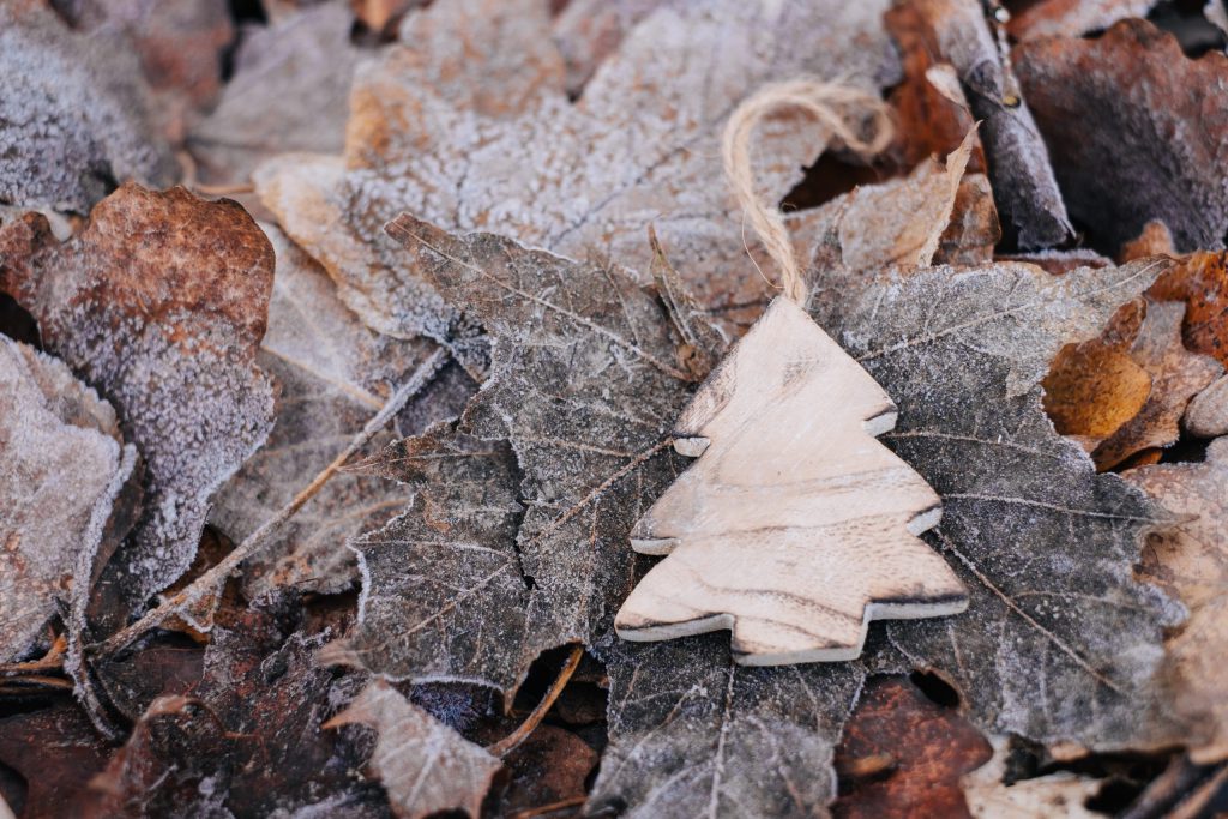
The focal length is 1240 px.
| depth order the dry fallen leaf @ (320,426) vs the gray frosted leaf @ (1018,498) - farther | The dry fallen leaf |
| the wooden christmas tree ornament depth from viewpoint | 19.0 centimetres |
| Distance (the gray frosted leaf @ (1018,498), the wooden christmas tree ornament @ (786,474)) | 3.6 centimetres |
| the wooden christmas tree ornament major axis length | 8.8 centimetres |
